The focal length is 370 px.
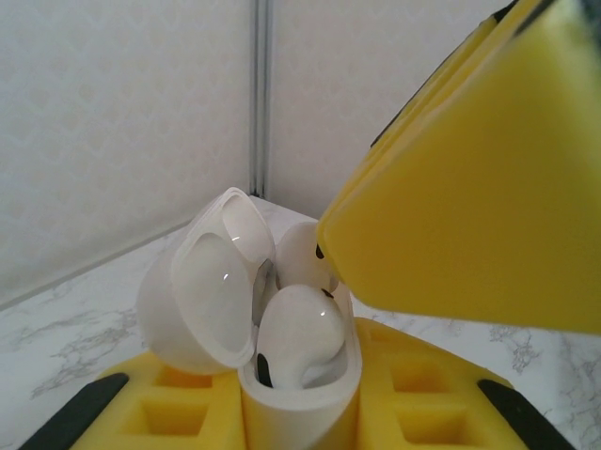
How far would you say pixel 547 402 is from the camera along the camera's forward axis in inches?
16.83

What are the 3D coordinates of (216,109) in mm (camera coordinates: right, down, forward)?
(-171, -236, 748)

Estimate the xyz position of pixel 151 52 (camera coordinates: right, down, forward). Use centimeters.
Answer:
(-24.1, -28.0, 58.8)

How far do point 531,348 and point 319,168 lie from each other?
519mm

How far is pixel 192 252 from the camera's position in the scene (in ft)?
0.217

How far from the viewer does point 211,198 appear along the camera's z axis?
826 mm

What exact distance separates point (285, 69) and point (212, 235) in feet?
2.561

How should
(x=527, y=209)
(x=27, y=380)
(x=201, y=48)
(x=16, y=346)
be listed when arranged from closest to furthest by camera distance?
1. (x=527, y=209)
2. (x=27, y=380)
3. (x=16, y=346)
4. (x=201, y=48)

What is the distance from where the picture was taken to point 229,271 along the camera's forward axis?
75 millimetres

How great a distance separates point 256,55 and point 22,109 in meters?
0.459

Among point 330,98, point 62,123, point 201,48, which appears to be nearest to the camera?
point 62,123

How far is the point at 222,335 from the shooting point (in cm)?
6.1

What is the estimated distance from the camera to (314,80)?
0.752 meters

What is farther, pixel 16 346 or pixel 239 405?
pixel 16 346

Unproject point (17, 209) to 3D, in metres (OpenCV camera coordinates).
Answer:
(-0.393, -0.021, 0.502)

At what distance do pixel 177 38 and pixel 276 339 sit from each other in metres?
0.681

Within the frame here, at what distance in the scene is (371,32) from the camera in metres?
0.655

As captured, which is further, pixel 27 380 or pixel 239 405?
pixel 27 380

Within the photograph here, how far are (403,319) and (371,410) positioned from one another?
20.14 inches

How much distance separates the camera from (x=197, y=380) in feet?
0.205

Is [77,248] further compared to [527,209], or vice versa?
[77,248]

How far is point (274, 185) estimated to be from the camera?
0.920 metres

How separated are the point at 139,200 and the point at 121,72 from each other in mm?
219
